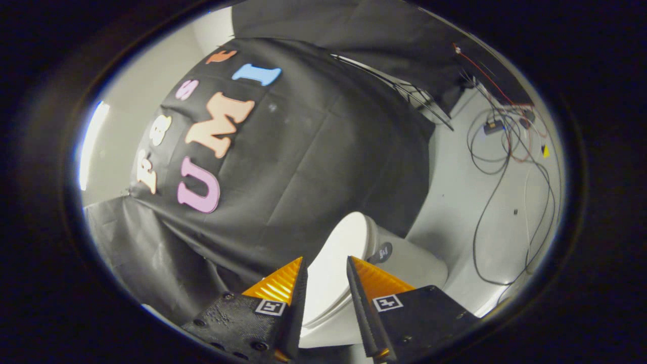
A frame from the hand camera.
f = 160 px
[request] From where this photo was taken, how far away is pixel 266,141? A rough figure will do. Reply in plain English.
[reply] Estimated at 67 cm.
[request] Give the 3D distance separating pixel 411,206 and pixel 243,142. A rough figure will do. Reply in plain English.
[reply] It comes to 88 cm.
[request] Looking at this photo, what's the depth of pixel 411,206? A rough figure will do. Reply in plain English.
[reply] Approximately 72 cm.
[request] Would you say pixel 290,239 sits under 100 cm away from the camera? Write 1 for yes and 0 for no.
[reply] 1
[request] At what distance from the camera does pixel 243,142 appear? A rough figure will do. Reply in plain English.
[reply] 67 cm.
[request] Is pixel 249,188 less than 110 cm from the camera? Write 1 for yes and 0 for no.
[reply] 1
[request] Depth of pixel 243,143 from the viewer? A rough figure will do. Reply in plain English.
[reply] 67 cm.
[request] Estimate how far from the lens pixel 397,133 is. A rough figure will do. Reply in plain English.
[reply] Roughly 67 cm from the viewpoint.
